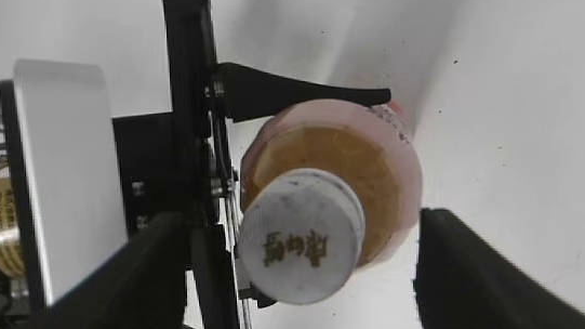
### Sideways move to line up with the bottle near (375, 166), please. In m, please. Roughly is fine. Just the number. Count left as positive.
-0.02

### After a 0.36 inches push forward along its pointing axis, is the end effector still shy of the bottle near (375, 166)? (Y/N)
Y.

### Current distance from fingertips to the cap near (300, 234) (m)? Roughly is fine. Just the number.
0.02

